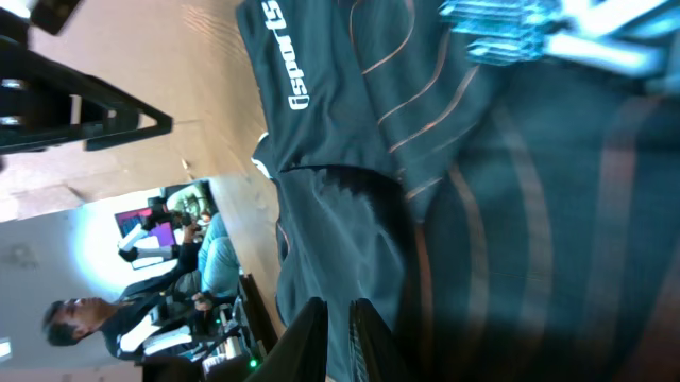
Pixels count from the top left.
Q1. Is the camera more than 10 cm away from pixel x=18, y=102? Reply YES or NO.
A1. YES

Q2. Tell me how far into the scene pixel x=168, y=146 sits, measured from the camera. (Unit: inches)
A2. 33

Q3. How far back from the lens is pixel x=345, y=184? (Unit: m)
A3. 0.14

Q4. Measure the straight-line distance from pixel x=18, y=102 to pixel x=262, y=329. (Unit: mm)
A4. 366

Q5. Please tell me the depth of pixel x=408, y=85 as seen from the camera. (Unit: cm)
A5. 10

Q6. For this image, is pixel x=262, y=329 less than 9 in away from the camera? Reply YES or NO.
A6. NO

